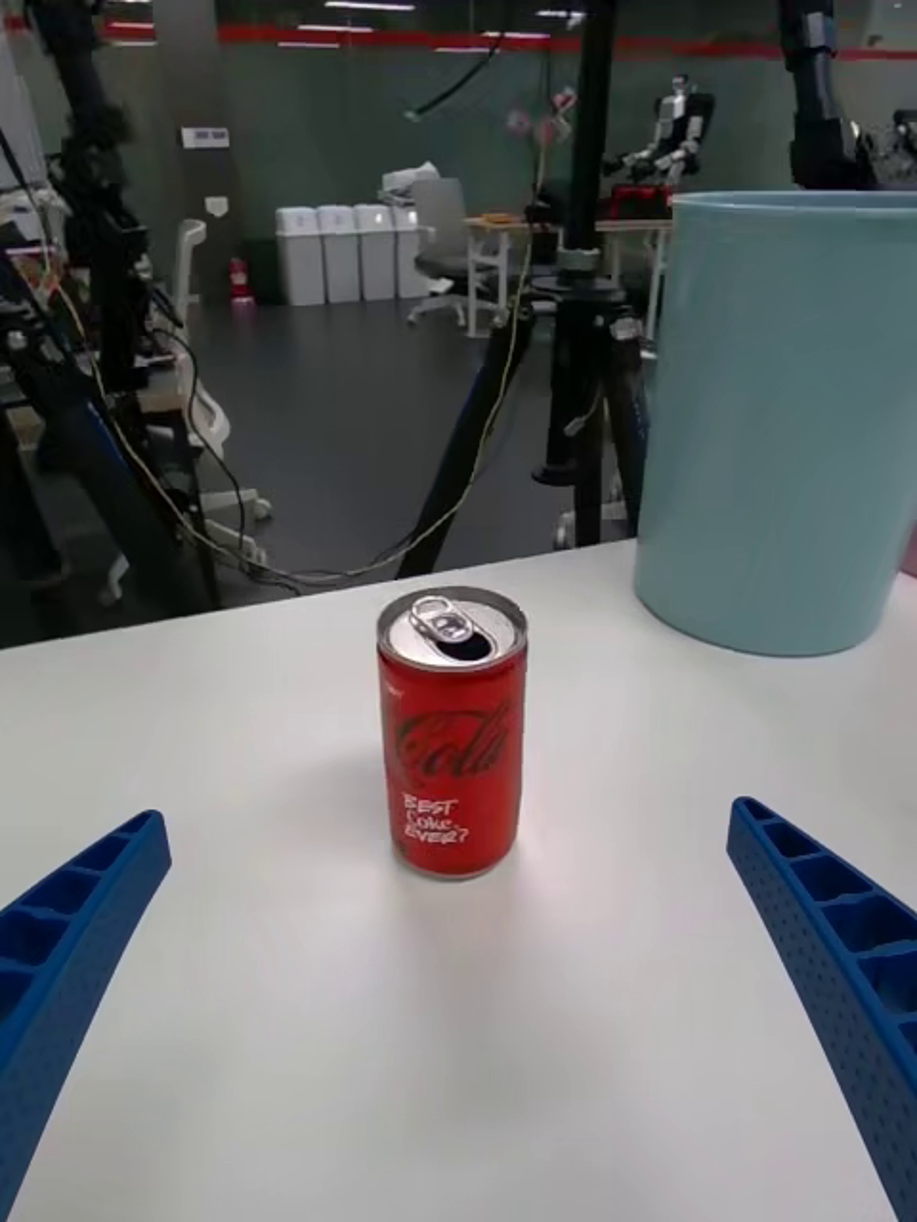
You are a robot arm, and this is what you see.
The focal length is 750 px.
**Please tell me the depth of the can as seen from the camera. Answer in centimetres. Just the number.**
25.3

**In the real world, how wide is the can? Answer in centimetres. Just the number.**
4.9

**wondering how long the can is
Answer in centimetres. Just the number.**
11.0

